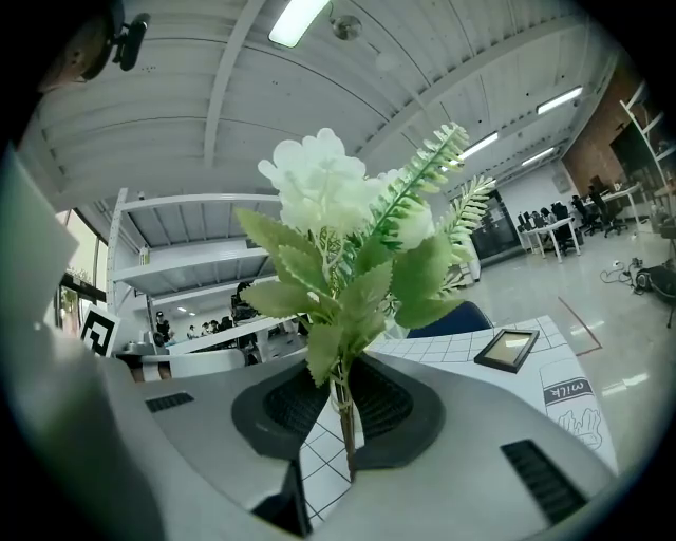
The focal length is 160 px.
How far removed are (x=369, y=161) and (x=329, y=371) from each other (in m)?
2.60

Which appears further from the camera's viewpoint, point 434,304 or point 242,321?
point 242,321

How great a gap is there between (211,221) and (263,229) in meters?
1.40

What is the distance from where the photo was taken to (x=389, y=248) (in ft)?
0.30

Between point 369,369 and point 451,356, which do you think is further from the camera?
point 451,356

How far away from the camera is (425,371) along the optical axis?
0.07 metres

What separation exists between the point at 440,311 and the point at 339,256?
74 mm

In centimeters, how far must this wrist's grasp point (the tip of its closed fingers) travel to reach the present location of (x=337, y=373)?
2.2

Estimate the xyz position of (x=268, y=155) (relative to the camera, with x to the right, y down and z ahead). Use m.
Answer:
(-0.880, -1.427, 1.621)

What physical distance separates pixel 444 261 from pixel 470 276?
15.553 feet

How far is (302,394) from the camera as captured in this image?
7.0 centimetres

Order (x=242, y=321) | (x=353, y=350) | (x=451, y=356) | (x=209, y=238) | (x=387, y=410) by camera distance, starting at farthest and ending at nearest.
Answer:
1. (x=209, y=238)
2. (x=242, y=321)
3. (x=451, y=356)
4. (x=353, y=350)
5. (x=387, y=410)

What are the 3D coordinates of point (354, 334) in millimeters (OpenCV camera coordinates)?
(8, 36, 87)

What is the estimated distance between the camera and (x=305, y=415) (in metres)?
0.07

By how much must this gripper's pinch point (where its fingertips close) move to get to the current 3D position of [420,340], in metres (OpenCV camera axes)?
(0.317, 0.214, 0.439)

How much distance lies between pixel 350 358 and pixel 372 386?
0.067ft

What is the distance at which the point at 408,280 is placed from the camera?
9.4 centimetres

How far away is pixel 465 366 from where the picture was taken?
303mm

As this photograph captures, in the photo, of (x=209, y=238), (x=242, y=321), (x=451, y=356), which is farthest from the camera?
(x=209, y=238)

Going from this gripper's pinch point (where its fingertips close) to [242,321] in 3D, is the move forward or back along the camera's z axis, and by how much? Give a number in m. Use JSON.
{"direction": "forward", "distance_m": 0.885}

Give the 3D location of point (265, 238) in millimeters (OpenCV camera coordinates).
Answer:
(-44, -20, 88)

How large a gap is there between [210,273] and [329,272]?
1.26 metres

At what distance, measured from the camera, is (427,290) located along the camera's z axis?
0.09 meters

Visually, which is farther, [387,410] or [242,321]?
[242,321]

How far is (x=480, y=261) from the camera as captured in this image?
404.1 centimetres

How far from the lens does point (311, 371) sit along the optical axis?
7.5 centimetres

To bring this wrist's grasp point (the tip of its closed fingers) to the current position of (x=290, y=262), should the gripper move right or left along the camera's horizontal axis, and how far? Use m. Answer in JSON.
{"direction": "left", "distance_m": 0.020}
